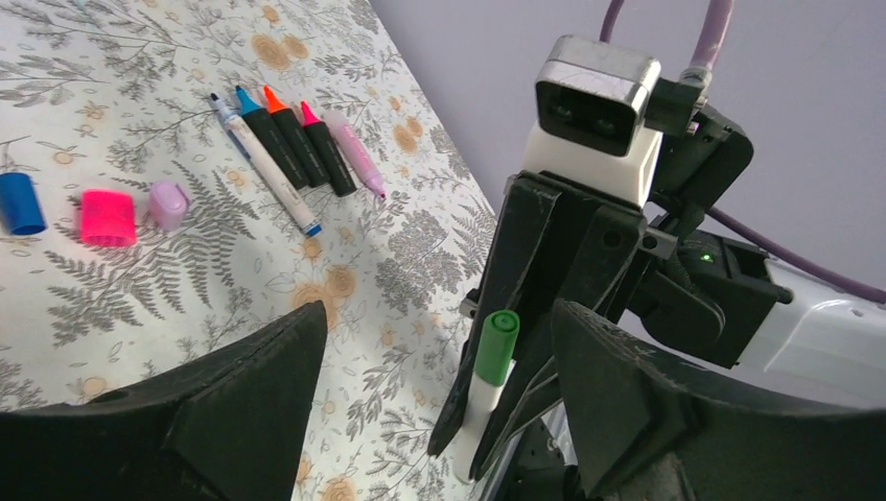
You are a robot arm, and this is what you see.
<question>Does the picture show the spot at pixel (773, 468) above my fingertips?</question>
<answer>No.</answer>
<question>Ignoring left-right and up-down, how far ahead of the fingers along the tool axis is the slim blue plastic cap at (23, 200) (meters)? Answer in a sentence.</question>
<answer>That'd be 0.09 meters.</answer>
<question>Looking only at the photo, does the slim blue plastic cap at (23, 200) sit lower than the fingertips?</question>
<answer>No.</answer>
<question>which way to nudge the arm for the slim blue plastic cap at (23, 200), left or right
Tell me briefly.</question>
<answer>Left!</answer>
